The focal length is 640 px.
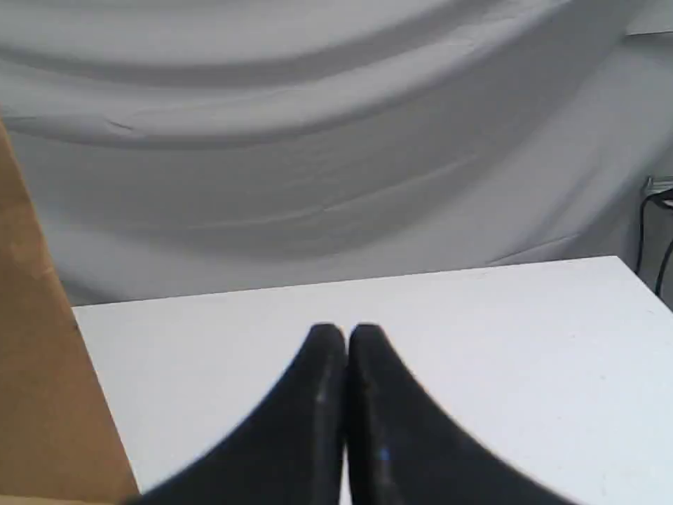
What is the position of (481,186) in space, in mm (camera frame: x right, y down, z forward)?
(250, -114, 1094)

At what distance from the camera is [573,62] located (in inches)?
39.86

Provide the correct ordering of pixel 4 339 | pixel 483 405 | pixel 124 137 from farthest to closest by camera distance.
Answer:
pixel 124 137
pixel 483 405
pixel 4 339

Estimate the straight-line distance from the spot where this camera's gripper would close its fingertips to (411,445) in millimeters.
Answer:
47

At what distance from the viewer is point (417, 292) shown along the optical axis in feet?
2.082

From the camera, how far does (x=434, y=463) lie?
7.1cm

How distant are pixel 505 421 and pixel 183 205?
0.749 meters

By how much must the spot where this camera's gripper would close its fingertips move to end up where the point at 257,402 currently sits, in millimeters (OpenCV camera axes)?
(-63, 93, 381)

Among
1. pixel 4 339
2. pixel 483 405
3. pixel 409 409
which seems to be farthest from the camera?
pixel 483 405

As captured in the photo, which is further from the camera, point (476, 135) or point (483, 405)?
point (476, 135)

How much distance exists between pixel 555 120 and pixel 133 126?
689 mm

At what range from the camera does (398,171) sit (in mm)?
1057

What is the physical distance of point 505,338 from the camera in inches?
21.23

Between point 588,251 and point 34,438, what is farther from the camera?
point 588,251

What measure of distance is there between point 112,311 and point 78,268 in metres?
0.492

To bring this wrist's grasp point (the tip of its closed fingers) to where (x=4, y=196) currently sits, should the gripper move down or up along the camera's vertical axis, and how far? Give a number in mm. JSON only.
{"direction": "up", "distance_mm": 50}

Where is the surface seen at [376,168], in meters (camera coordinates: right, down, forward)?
(0.067, -0.139, 1.050)

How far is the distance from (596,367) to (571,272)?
6.33 inches

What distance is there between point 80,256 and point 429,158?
61.9 cm

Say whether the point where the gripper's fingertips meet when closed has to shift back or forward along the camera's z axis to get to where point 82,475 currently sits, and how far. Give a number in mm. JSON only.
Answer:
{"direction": "forward", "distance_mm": 245}

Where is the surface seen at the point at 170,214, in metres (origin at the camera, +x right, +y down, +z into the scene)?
(-0.279, -0.065, 1.078)

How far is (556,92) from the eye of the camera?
1034 mm

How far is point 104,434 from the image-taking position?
14.51 inches

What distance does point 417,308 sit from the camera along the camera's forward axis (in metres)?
0.605

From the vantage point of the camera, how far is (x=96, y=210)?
42.34 inches

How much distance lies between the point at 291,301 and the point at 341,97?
0.438 metres

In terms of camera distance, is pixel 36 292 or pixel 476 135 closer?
pixel 36 292
